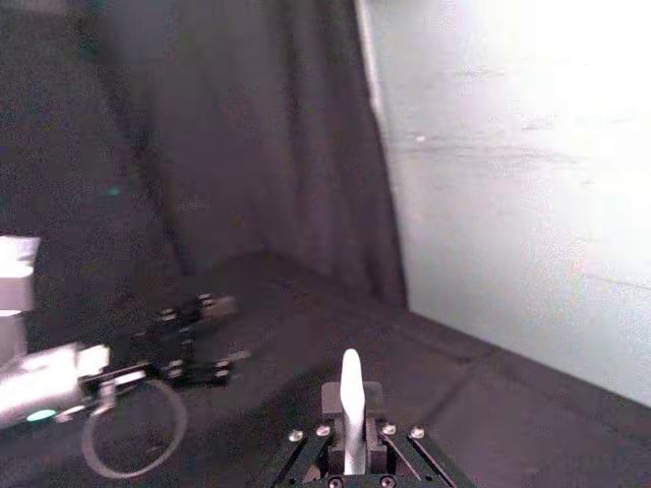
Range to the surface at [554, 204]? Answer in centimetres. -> 65.4 centimeters.
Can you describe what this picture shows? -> A gripper with a slim white piece at its centre faces a dark cloth-covered area with a dark curtain and a pale wall, while part of another robot arm with a looped cable is visible on the left.
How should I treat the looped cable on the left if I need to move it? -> Move it gently, without pulling or kinking it.
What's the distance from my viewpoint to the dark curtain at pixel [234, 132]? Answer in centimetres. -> 81.4 centimeters.
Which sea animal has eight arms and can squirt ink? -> An octopus.
